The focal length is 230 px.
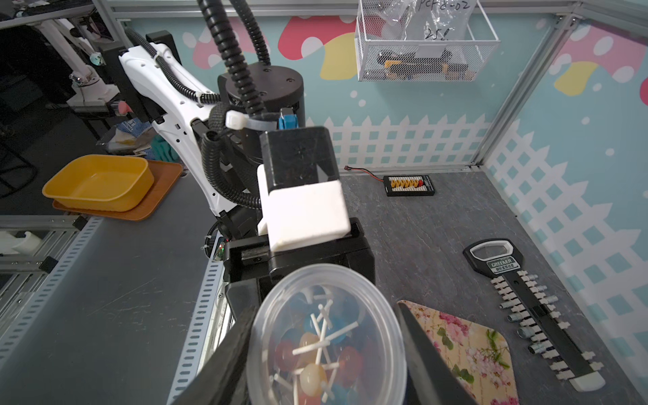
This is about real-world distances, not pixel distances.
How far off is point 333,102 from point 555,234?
2.216 feet

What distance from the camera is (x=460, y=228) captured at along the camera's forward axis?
624mm

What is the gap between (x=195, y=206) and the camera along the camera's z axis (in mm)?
671

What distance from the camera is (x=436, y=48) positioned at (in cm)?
43.3

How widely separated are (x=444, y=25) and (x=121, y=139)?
1036mm

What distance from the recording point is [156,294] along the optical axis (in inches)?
20.20

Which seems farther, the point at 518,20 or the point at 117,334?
the point at 518,20

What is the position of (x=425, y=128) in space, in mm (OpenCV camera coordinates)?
(350, -210, 747)

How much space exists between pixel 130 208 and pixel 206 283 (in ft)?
1.131

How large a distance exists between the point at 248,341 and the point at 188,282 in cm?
54.2

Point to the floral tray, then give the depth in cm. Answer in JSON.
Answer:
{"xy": [466, 350], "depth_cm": 44.2}

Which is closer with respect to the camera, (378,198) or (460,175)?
(378,198)

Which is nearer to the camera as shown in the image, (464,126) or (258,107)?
(258,107)

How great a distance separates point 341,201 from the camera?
9.7cm

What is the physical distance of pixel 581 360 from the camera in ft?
1.392

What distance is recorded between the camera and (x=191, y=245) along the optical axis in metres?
0.590

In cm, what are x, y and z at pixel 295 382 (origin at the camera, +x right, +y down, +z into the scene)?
(-0.8, 6.3, 8.3)

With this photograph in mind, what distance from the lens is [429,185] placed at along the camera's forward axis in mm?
704
